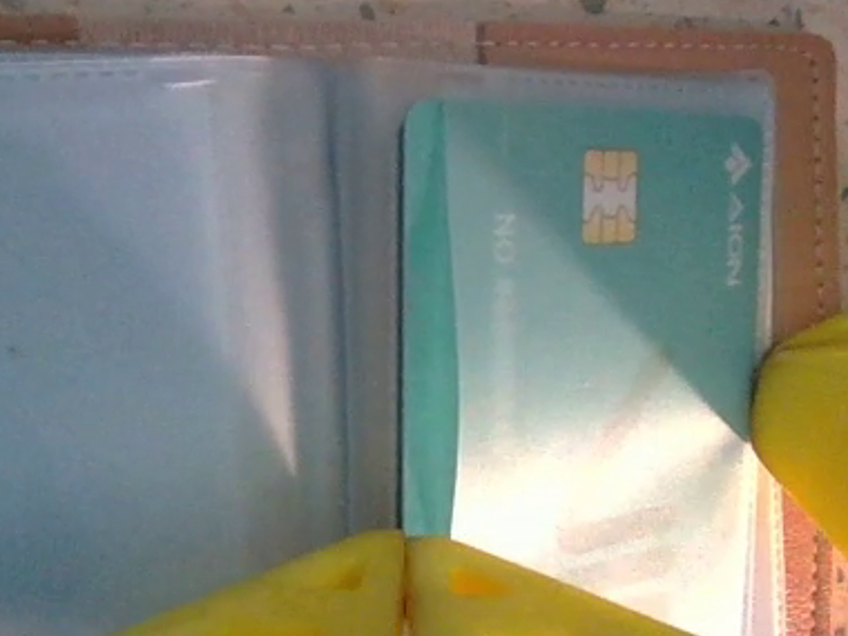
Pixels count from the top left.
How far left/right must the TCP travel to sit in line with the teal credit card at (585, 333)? right by 0.020 meters
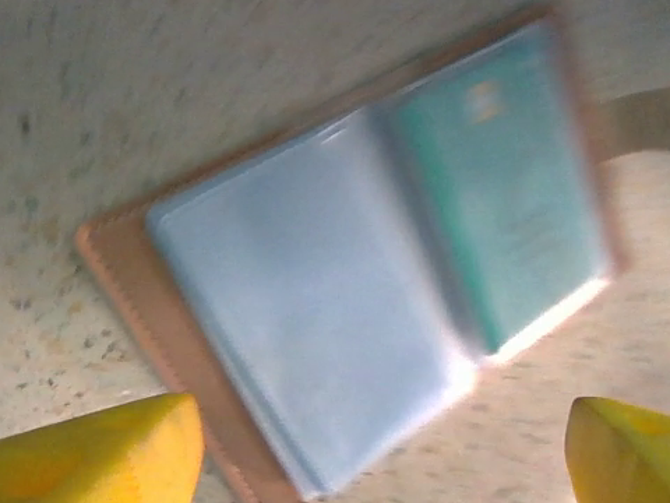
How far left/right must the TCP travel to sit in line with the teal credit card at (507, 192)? right by 0.039 meters
